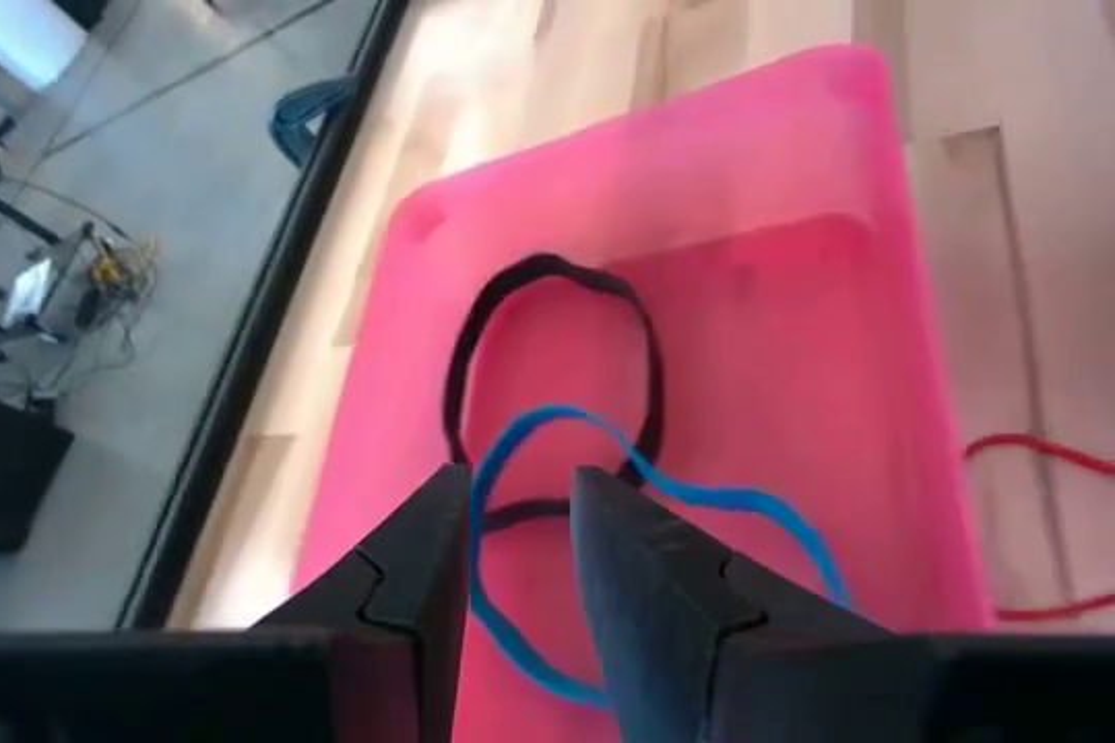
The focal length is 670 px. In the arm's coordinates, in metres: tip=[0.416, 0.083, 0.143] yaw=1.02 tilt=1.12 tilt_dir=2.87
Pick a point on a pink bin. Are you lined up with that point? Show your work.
Pink bin: at (727, 195)
Spot straight below the gripper: (720, 689)
Error right in the picture ≈ 0.053 m
Error up in the picture ≈ 0.168 m
Picture right, in the arm's axes = (cos(yaw), sin(yaw)) = (cos(1.02), sin(1.02)) = (0.523, 0.852)
Picture up, in the arm's axes = (-sin(yaw), cos(yaw)) = (-0.852, 0.523)
Move = error right × picture right + error up × picture up = 0.053 × (0.523, 0.852) + 0.168 × (-0.852, 0.523) = (-0.115, 0.133) m
Goal = tip + move = (0.416, 0.083) + (-0.115, 0.133) = (0.301, 0.216) m
Length of the move = √((-0.115)² + 0.133²) = 0.176 m
Lined up (within 0.02 m)? 0.176 ≥ 0.02, so no
